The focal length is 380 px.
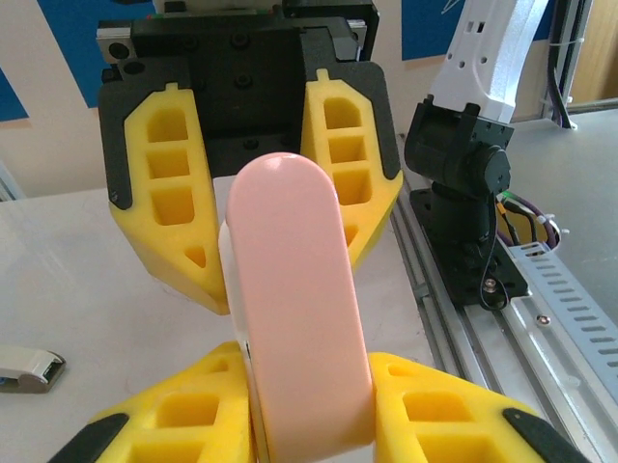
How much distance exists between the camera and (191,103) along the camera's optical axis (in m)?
0.112

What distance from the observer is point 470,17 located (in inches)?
12.23

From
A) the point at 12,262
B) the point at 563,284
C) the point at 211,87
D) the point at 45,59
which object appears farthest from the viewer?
the point at 45,59

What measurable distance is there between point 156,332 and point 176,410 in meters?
0.343

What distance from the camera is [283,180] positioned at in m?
0.072

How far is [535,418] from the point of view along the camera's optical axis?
60 millimetres

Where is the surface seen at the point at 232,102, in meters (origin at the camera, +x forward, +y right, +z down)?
(0.138, -0.028, -0.047)

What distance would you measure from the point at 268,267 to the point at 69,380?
36.9 cm

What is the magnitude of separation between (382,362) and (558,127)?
2.247 ft

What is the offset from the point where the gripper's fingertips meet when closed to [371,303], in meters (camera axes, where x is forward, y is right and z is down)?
(0.271, 0.058, 0.035)

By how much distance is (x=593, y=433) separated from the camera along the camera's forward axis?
0.240 meters

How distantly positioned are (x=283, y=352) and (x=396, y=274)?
0.337 metres

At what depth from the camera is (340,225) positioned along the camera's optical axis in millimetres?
73

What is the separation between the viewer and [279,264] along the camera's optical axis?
0.070 m

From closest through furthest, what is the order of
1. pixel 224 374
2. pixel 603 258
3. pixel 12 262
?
1. pixel 224 374
2. pixel 603 258
3. pixel 12 262

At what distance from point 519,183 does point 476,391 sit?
19.74 inches

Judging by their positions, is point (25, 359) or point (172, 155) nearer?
point (172, 155)

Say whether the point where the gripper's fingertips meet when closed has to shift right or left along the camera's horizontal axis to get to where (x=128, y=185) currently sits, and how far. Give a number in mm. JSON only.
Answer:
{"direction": "left", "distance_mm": 51}

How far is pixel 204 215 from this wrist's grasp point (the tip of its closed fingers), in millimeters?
51

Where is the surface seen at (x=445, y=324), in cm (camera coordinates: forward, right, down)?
(33.3, 12.0, 8.2)

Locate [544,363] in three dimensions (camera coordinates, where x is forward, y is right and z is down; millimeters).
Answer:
(283, 177, 100)

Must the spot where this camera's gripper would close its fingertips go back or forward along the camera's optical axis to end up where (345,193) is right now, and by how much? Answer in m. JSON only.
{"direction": "forward", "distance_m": 0.023}

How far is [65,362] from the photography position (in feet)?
1.150

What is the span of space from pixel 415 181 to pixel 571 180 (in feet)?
0.640

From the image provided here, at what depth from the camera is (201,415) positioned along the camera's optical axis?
0.066 meters

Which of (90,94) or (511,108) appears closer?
(511,108)

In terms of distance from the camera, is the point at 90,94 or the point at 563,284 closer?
the point at 563,284
